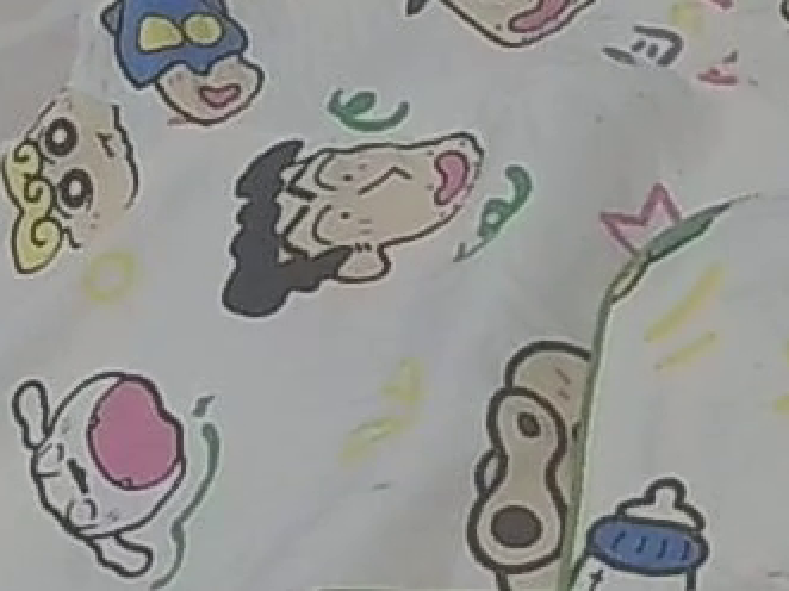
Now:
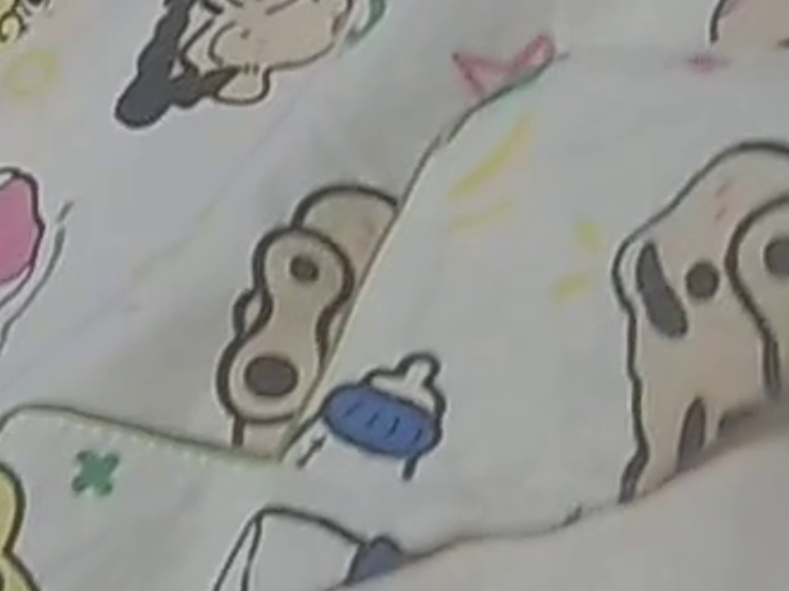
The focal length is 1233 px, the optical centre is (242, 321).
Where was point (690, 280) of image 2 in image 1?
out of view
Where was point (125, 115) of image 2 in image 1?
[237, 306]
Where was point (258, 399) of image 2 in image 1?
[511, 548]
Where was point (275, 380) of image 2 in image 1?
[521, 528]
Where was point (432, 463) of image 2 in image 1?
[710, 571]
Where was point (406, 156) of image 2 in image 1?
[587, 310]
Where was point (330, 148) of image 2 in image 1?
[521, 312]
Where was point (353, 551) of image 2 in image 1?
out of view
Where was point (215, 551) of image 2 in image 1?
out of view
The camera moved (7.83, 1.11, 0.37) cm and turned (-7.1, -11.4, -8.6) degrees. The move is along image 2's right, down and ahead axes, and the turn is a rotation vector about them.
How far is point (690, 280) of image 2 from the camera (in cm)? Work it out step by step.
Same point in image 1: out of view, so can't triangulate
Estimated depth ≈ 13.8 cm
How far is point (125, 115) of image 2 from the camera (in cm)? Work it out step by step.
Same point in image 1: (237, 306)
Lens distortion: small
With the camera's turn undone = (237, 306) rotated by (7.1, 11.4, 8.6) degrees = (500, 169)
Disparity in x = 500 − 125 = 375 px
Pixels from centre = 500 − 242 = 258 px
Depth = (focal length × move right − pixels from centre × move ahead) / disparity = (1233 × 7.83 − 258 × 0.37) / 375 = (9654.39 − 95.46) / 375 = 9558.93 / 375 = 25.5 cm
